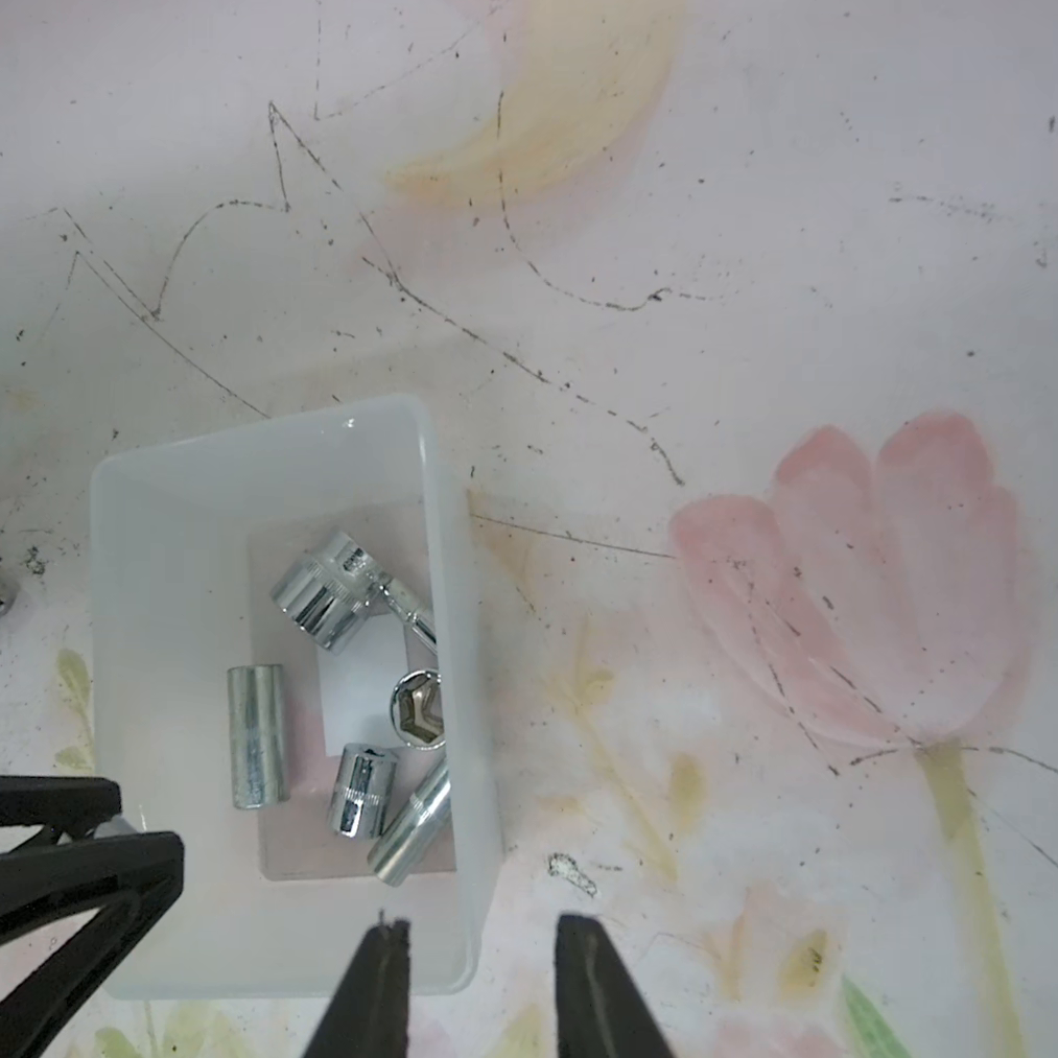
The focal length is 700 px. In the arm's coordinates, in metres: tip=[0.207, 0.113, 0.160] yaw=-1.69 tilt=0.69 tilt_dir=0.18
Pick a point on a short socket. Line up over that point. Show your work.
Short socket: at (362, 784)
Spot straight below the gripper: (582, 807)
Error right in the image ~ -0.072 m
Error up in the image ~ 0.006 m
Image right, in the arm's axes = (cos(yaw), sin(yaw)) = (cos(-1.69), sin(-1.69)) = (-0.119, -0.993)
Image up, in the arm's axes = (-sin(yaw), cos(yaw)) = (0.993, -0.119)
Move = error right * image right + error up * image up = -0.072 * (-0.119, -0.993) + 0.006 * (0.993, -0.119) = (0.015, 0.071) m
Target = tip + move = (0.207, 0.113) + (0.015, 0.071) = (0.222, 0.184) m
Distance to move = sqrt(0.015**2 + 0.071**2) = 0.073 m
Lined up before moving (within 0.02 m)? 0.073 >= 0.02, so no
